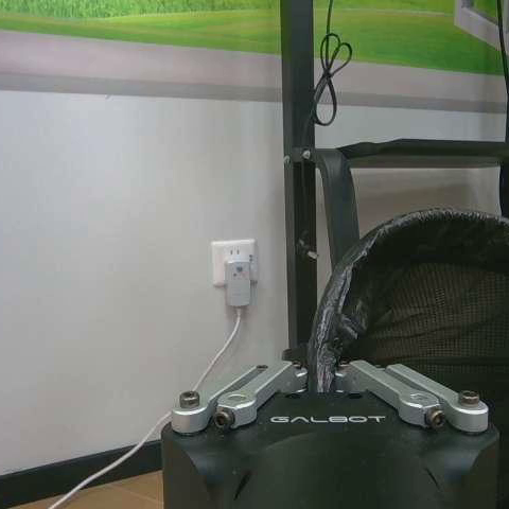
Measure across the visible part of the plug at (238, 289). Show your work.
Actual size ≈ 8.5 cm
Opposite edges: (238, 261), (238, 306)
Size in pixels = 306 − 261 = 45 px
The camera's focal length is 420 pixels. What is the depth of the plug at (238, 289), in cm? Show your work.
Depth = focal length × actual size / size in pixels = 420 × 8.5 / 45 = 79.3 cm
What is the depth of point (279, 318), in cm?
84.5
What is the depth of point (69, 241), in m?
0.69
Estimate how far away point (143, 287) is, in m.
0.74
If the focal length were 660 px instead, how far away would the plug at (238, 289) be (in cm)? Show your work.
Depth = focal length × actual size / size in pixels = 660 × 8.5 / 45 = 124.7 cm
